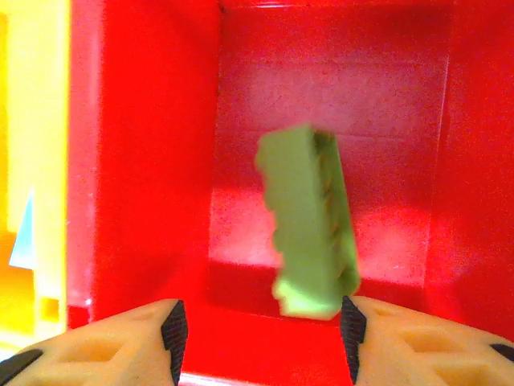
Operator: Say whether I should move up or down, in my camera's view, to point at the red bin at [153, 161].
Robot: Up
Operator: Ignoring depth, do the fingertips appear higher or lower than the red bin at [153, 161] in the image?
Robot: Lower
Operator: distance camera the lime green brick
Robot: 10.9 centimetres
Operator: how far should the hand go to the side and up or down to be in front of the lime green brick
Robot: Right 1.6 centimetres and up 1.3 centimetres
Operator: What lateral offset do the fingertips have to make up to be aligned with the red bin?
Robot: Left 3.5 centimetres
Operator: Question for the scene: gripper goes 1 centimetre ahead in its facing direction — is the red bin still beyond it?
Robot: Yes
